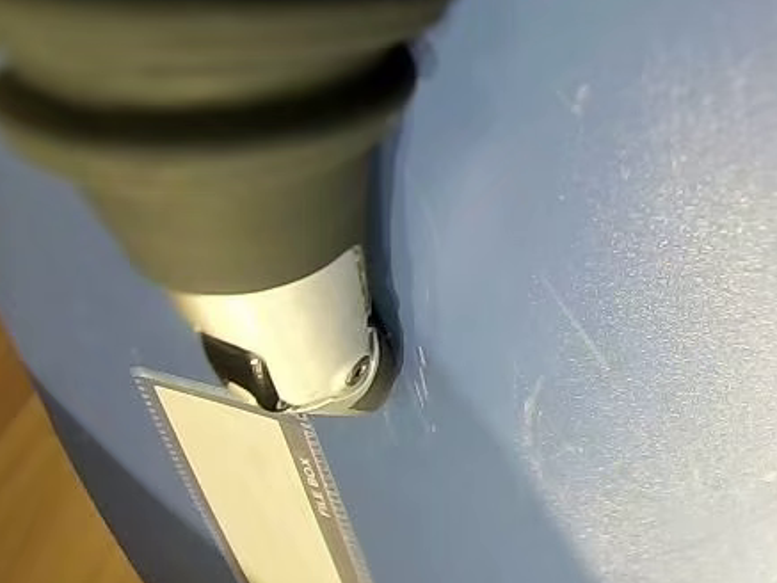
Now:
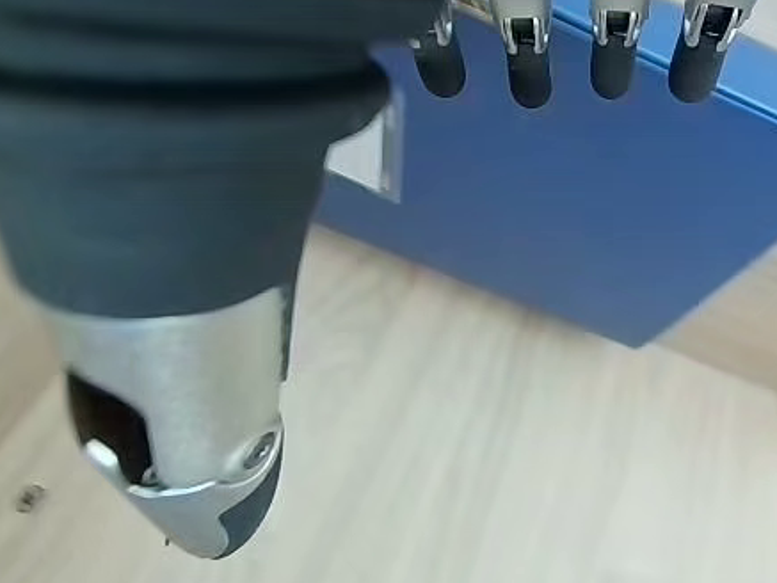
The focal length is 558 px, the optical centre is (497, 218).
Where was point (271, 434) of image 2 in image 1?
on the gripper
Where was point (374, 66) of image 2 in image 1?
on the gripper
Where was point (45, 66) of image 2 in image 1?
on the gripper
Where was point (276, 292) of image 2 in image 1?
on the gripper
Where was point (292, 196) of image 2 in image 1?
on the gripper
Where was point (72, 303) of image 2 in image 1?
on the gripper
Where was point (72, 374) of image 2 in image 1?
on the gripper
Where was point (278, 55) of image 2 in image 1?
on the gripper
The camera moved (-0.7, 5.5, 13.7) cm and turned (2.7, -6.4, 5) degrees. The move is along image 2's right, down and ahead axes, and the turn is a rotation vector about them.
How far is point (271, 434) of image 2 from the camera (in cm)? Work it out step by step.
Same point in image 1: it moves with the camera, so can't triangulate
Depth by eye ≈ 8.3 cm
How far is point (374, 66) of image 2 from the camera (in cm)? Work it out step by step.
Same point in image 1: it moves with the camera, so can't triangulate
Depth by eye ≈ 6.2 cm
